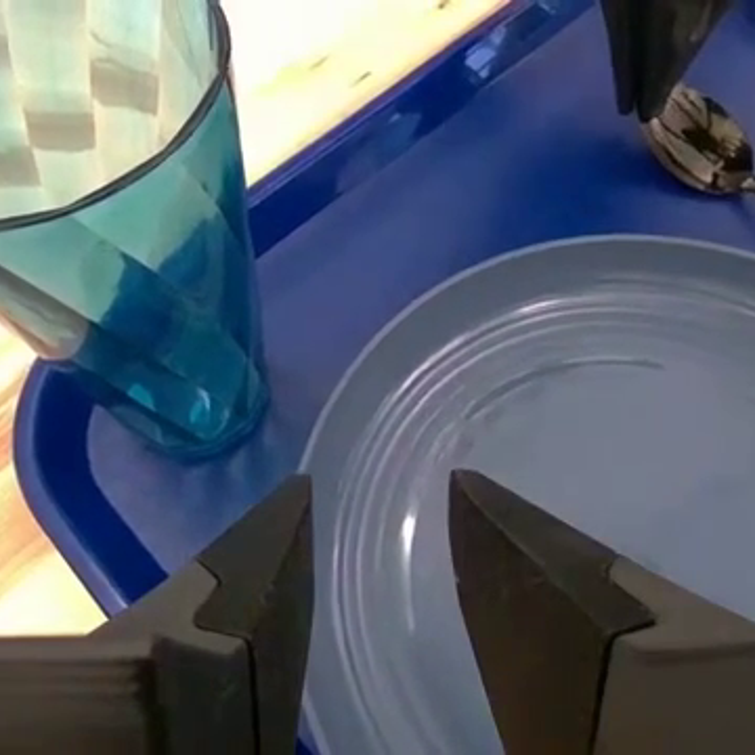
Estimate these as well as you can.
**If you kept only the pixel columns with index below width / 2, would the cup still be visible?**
yes

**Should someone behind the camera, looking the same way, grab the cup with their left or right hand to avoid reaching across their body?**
left

